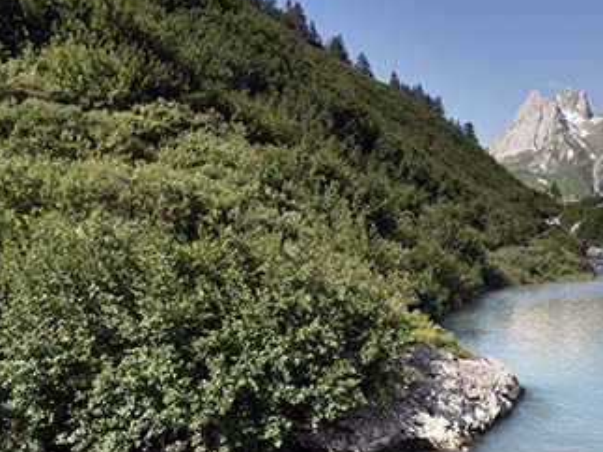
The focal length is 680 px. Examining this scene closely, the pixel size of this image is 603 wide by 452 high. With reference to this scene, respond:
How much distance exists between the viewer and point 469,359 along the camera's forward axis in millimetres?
21907

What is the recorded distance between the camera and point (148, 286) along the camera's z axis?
1643 cm

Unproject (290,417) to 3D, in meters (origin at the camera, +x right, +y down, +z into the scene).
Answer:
(-0.22, 4.53, 16.26)

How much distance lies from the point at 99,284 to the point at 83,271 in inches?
20.3

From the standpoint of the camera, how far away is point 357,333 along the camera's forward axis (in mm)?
17110

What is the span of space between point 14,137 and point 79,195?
26.6ft

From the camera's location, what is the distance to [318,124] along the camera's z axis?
58186mm

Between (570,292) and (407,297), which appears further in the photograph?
(570,292)

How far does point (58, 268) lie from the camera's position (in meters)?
16.8

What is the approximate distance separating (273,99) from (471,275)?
70.1ft

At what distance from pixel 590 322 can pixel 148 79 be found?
93.4 ft

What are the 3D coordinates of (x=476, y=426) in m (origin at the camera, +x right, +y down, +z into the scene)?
(4.76, 5.45, 17.93)

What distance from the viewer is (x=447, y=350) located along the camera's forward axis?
2144cm

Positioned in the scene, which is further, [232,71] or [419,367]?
[232,71]

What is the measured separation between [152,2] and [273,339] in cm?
4883

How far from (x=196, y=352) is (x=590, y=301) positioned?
3791cm

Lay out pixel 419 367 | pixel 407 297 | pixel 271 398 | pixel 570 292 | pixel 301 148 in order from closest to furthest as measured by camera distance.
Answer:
1. pixel 271 398
2. pixel 419 367
3. pixel 407 297
4. pixel 301 148
5. pixel 570 292

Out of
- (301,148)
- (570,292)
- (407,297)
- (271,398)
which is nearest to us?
(271,398)

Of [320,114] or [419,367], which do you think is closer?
[419,367]

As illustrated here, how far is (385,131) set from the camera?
247 feet

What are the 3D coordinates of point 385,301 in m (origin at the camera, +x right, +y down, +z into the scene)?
(2.33, 2.07, 18.46)

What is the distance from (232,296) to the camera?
16.7 metres

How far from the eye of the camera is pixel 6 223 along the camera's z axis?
19.5m
